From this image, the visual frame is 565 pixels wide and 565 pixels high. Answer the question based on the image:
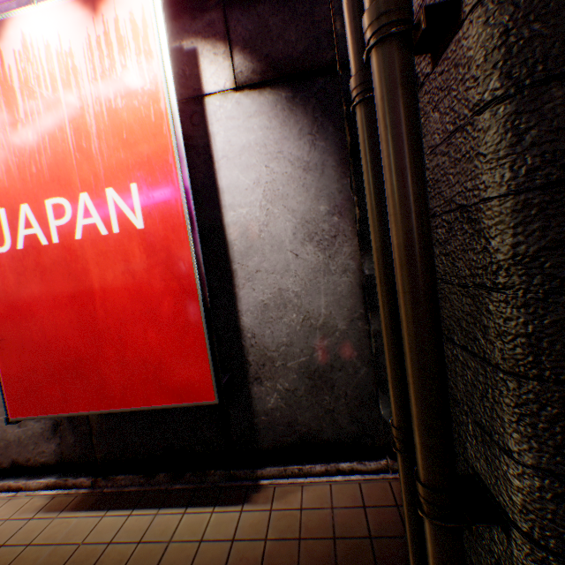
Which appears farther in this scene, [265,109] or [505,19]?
[265,109]

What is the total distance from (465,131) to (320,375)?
117 inches

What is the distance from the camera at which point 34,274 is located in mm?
3162

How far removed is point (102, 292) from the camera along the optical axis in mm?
3092

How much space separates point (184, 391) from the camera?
3088mm

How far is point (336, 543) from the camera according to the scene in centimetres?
271

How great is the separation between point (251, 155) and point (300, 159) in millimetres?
607

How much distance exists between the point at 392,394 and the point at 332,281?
1.63 m

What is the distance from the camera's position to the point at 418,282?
4.74ft

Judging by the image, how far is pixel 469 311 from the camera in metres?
1.54

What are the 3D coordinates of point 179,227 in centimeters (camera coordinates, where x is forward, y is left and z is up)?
(293, 107, 57)

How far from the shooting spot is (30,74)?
2.96 m

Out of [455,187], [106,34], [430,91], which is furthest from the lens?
[106,34]

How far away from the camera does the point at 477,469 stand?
5.55 feet

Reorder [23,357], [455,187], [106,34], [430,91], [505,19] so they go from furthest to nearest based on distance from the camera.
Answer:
[23,357] > [106,34] > [430,91] > [455,187] > [505,19]

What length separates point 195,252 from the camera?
9.71 ft

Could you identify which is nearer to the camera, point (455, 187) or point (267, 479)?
point (455, 187)

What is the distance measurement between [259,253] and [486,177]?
260cm

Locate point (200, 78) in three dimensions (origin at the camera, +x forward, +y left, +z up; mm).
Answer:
(3395, 981, 2456)

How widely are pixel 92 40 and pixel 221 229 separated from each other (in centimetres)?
223

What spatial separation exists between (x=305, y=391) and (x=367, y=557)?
1601 millimetres

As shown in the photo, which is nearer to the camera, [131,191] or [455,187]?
[455,187]

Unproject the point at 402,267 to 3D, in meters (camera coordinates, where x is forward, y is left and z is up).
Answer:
(1.48, -0.63, 0.08)
